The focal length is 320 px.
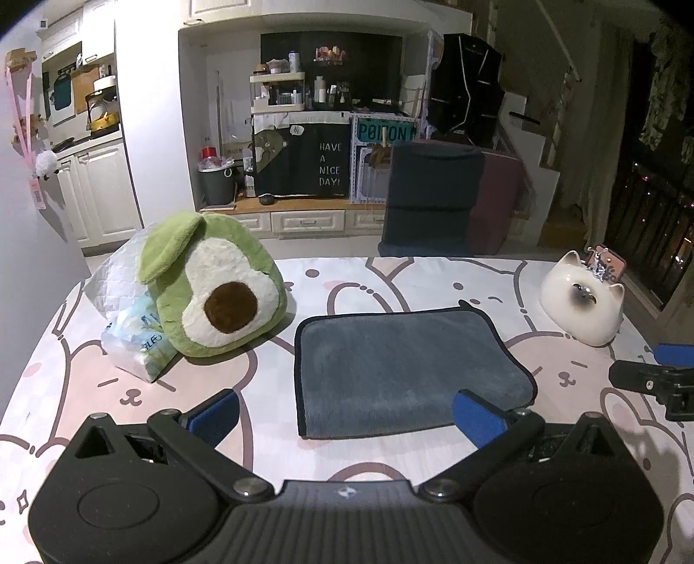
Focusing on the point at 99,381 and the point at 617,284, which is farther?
the point at 617,284

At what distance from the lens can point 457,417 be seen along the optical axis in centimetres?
13.8

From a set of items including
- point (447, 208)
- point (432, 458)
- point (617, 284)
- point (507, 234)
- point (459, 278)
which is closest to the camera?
point (432, 458)

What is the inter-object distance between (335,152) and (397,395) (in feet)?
6.102

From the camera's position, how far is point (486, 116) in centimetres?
158.1

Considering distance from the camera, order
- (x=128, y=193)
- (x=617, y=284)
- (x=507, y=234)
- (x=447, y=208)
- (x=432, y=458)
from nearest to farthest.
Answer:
(x=432, y=458), (x=617, y=284), (x=447, y=208), (x=128, y=193), (x=507, y=234)

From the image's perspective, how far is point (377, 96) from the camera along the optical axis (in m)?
1.882

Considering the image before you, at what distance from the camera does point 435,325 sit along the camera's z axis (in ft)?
1.541

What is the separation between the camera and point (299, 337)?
436mm

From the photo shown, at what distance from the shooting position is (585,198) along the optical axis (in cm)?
226.8

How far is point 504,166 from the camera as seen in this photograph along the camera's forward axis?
166.4cm

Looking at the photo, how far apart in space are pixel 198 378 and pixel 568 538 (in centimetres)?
42.2

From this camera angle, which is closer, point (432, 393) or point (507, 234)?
point (432, 393)

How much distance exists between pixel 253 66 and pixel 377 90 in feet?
2.887

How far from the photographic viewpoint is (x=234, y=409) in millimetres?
134

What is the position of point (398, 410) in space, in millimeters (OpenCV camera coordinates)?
(58, 102, 344)

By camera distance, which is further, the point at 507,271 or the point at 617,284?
the point at 507,271

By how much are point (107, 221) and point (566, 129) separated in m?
3.737

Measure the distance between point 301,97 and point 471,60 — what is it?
3.471 ft

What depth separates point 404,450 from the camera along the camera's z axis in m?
0.332

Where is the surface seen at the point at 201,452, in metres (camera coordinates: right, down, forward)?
(-0.038, 0.035, 0.074)

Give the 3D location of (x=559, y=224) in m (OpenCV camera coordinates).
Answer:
(1.845, -0.801, 2.279)

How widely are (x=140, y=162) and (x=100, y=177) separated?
37.1 centimetres
